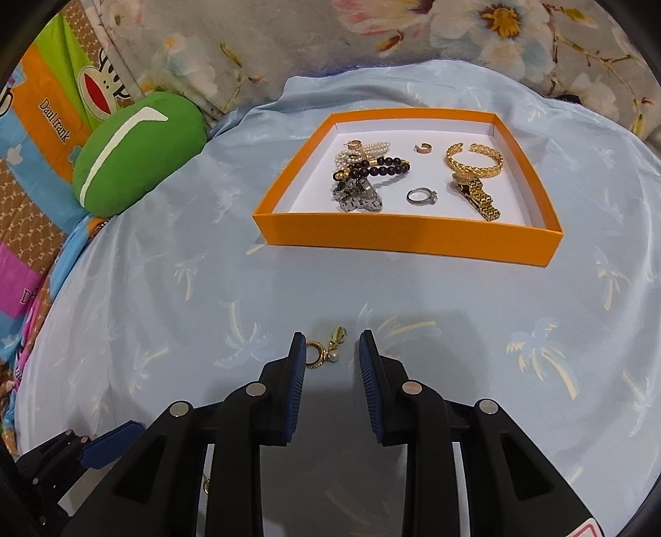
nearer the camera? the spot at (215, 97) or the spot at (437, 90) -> The spot at (437, 90)
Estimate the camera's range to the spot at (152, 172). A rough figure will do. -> 38 centimeters
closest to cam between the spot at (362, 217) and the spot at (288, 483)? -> The spot at (288, 483)
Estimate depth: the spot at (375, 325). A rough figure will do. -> 13 centimeters
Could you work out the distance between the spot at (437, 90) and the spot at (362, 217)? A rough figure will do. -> 27 centimeters
